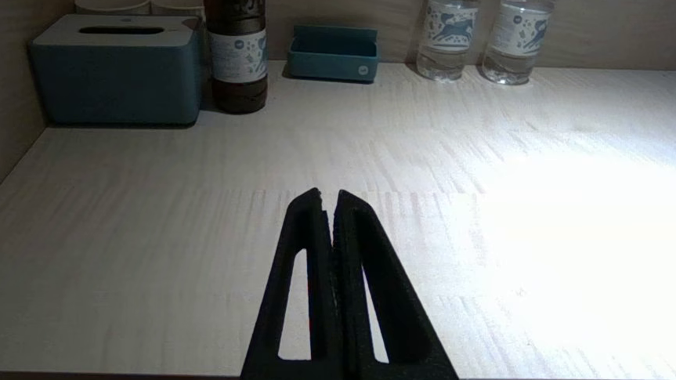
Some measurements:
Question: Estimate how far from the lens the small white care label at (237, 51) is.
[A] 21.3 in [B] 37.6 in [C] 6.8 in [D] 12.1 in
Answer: [A]

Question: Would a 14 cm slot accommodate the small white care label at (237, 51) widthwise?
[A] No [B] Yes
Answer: [B]

